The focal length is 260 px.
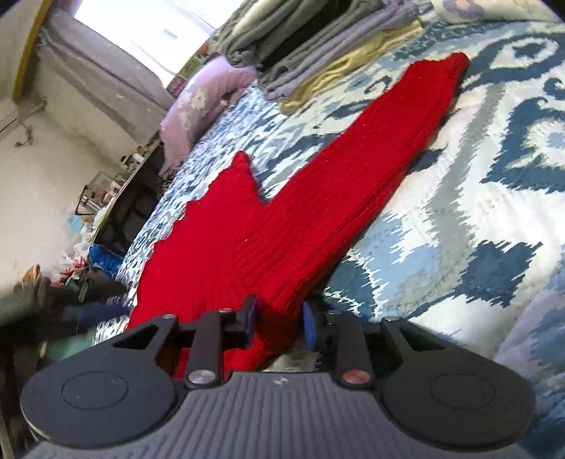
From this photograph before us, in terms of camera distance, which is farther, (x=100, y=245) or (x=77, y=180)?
(x=77, y=180)

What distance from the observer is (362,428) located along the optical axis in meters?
0.039

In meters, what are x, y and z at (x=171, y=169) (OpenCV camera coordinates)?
(-0.728, -0.466, 1.637)

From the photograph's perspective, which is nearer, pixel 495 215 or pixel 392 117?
pixel 495 215

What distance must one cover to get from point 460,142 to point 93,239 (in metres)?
1.721

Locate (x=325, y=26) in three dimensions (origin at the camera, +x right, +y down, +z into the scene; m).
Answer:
(0.067, -0.313, 0.292)

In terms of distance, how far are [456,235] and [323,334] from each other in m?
0.076

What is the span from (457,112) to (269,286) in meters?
0.171

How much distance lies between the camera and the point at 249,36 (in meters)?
0.312

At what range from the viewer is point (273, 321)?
12.7cm

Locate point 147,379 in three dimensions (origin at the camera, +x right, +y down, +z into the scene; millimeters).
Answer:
(-31, 33, 51)

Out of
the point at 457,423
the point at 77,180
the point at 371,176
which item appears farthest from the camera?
the point at 77,180

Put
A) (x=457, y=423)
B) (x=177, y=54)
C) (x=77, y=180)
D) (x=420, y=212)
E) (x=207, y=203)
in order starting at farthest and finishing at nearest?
1. (x=77, y=180)
2. (x=177, y=54)
3. (x=207, y=203)
4. (x=420, y=212)
5. (x=457, y=423)

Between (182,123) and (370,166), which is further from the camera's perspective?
(182,123)

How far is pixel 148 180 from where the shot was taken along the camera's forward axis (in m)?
2.083

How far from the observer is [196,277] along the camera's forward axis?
249 mm

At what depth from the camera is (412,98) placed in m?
0.162

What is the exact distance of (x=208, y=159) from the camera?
0.687m

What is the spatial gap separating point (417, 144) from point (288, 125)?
0.825ft

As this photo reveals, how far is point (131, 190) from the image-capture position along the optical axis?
6.658 ft

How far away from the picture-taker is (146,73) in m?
1.390

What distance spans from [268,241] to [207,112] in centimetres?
117.6

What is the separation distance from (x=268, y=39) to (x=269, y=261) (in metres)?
0.358
